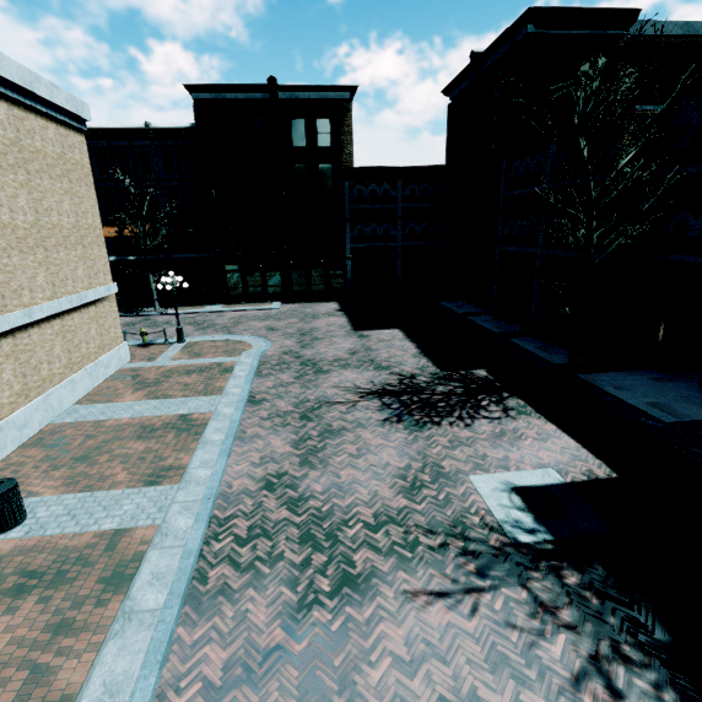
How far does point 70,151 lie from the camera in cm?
1395

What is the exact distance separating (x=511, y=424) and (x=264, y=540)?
764 centimetres

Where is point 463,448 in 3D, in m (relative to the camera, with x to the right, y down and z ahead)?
(2.92, 2.54, 10.39)

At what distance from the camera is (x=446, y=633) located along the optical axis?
579 cm

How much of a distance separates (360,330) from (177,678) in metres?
18.0

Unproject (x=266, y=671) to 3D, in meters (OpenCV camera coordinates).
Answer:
(-1.12, 4.27, 5.34)

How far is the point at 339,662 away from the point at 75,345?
13.5 metres

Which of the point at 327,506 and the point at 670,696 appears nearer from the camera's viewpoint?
the point at 670,696

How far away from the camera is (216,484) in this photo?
8923 millimetres

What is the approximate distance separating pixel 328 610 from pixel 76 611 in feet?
12.6

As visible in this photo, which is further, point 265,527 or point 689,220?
point 689,220

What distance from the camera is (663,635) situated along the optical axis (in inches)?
226

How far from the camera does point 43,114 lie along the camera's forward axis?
1251cm

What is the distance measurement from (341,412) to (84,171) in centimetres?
1362

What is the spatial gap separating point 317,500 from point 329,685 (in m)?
3.60

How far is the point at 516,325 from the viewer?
21776 millimetres

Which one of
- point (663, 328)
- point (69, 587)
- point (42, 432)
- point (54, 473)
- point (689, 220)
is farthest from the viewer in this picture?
point (663, 328)

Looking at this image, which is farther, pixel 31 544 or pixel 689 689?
pixel 31 544

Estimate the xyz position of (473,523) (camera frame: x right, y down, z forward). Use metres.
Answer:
(2.38, 3.37, 7.85)

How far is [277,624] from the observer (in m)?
5.96

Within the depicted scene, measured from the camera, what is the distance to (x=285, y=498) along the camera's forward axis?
8641mm

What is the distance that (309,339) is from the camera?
68.1 feet

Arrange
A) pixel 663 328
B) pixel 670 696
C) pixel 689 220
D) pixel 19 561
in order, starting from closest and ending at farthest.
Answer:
pixel 670 696, pixel 19 561, pixel 689 220, pixel 663 328
